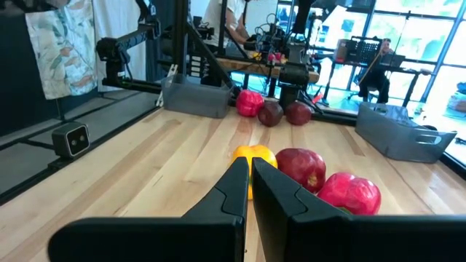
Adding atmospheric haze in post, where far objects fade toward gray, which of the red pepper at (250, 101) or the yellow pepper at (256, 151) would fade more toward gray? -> The red pepper
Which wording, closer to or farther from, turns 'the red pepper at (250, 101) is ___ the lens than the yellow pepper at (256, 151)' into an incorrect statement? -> Closer to
